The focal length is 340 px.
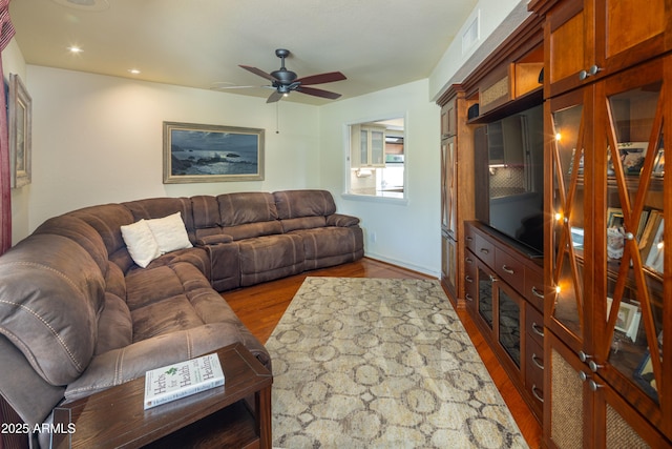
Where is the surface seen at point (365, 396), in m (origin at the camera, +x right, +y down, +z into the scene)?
(0.18, 1.03, 2.02)

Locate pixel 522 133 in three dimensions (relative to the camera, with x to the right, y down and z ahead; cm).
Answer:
(119, -58, 216)

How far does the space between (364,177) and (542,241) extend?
15.0 ft

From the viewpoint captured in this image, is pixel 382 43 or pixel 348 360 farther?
pixel 382 43

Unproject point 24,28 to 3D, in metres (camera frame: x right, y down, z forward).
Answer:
(-2.52, -1.58, 2.74)

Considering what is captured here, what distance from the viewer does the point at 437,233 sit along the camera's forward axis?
174 inches

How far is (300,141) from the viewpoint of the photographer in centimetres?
586

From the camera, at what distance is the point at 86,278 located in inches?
64.1

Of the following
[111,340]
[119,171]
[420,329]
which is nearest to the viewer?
[111,340]

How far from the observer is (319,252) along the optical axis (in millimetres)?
4730

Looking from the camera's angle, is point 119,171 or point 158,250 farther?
point 119,171

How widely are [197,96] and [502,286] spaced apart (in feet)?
14.7

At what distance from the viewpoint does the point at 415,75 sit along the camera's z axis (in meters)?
4.22

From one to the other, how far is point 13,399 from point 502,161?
9.32ft

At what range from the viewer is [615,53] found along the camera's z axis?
1068 millimetres

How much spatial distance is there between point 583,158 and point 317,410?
1.77m

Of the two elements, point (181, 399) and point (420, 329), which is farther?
point (420, 329)

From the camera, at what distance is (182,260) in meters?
3.47

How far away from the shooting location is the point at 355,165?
5969 millimetres

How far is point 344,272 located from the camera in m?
4.63

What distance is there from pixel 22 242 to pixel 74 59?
2794 millimetres

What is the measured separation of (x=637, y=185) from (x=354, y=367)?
1.89 m

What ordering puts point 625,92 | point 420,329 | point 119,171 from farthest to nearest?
point 119,171 → point 420,329 → point 625,92
